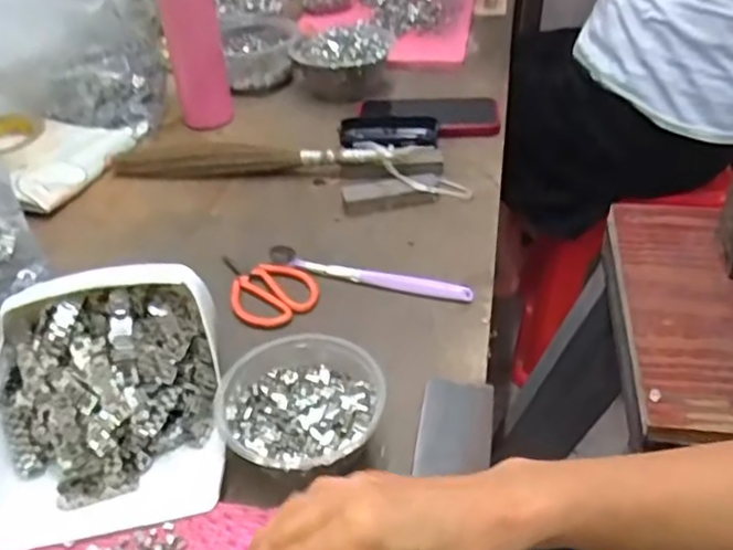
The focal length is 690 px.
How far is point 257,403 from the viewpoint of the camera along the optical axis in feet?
1.483

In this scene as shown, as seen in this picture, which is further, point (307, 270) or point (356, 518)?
point (307, 270)

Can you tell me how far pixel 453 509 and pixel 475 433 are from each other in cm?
13.3

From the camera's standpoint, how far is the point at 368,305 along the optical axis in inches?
22.46

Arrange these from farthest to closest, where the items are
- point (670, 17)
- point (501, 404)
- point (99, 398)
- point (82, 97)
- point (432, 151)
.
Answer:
point (501, 404) > point (670, 17) > point (82, 97) > point (432, 151) > point (99, 398)

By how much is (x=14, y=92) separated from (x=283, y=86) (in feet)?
1.065

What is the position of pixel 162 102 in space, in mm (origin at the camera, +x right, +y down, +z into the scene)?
(-250, -212, 852)

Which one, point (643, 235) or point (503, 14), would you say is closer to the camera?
point (643, 235)

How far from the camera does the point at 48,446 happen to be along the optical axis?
0.440 m

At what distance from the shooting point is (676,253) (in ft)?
2.148

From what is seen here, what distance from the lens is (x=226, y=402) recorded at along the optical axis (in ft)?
1.446

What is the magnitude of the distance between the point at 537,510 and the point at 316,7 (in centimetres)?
95.9

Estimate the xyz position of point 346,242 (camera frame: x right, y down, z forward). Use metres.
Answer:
(-0.019, -0.030, 0.633)

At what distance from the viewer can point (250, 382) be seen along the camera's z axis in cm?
46.1

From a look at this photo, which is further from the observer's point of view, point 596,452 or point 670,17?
point 596,452

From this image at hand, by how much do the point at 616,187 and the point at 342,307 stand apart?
0.745 m

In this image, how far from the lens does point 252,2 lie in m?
1.004

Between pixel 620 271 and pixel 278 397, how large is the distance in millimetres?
352

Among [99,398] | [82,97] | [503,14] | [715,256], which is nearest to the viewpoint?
[99,398]

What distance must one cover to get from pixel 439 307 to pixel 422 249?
0.086 meters

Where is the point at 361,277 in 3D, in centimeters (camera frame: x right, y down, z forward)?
(-0.4, 0.2, 58.9)

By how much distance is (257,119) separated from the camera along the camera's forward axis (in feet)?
2.820

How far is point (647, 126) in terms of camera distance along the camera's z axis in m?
1.071
